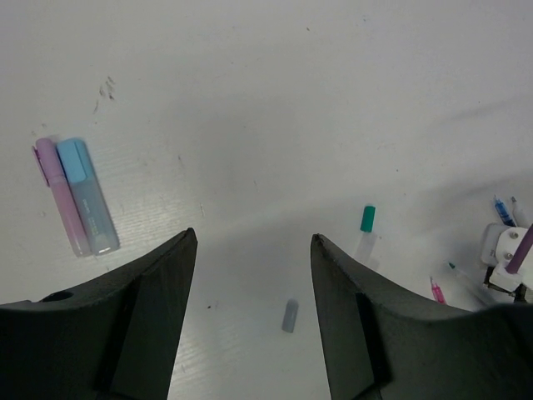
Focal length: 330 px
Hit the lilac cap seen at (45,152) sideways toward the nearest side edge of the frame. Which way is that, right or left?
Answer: left
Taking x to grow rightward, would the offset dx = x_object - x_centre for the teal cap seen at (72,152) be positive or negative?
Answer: negative
